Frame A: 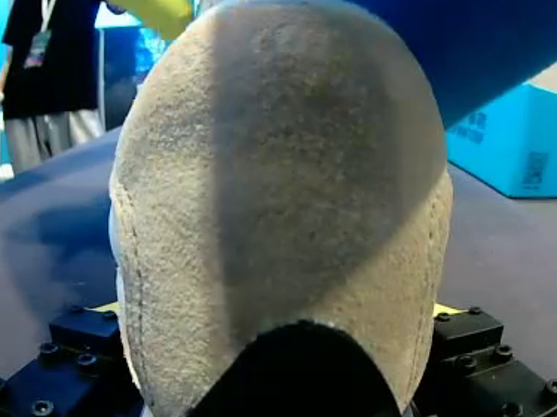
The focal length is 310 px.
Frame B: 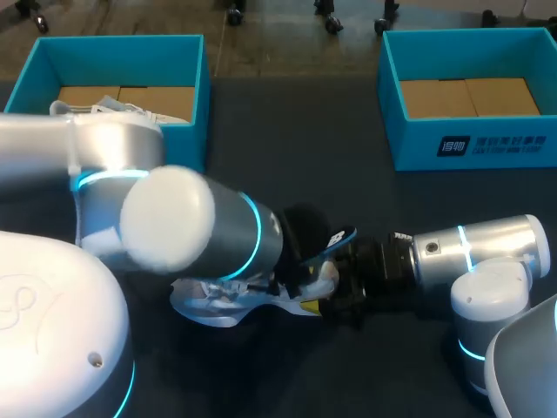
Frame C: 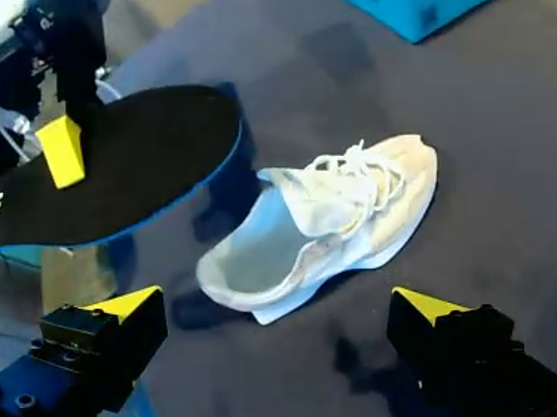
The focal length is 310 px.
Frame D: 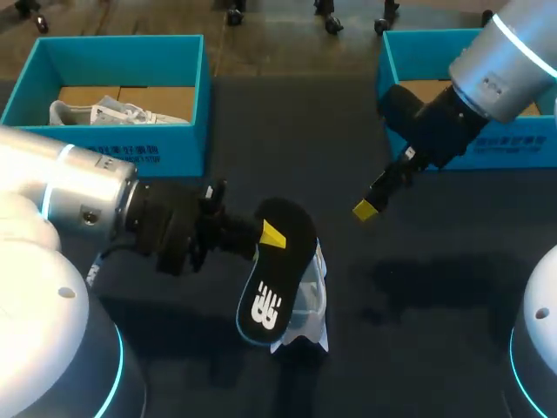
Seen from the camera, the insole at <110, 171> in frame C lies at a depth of 15.9 centimeters.
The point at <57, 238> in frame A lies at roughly 19.5 centimeters from the camera.
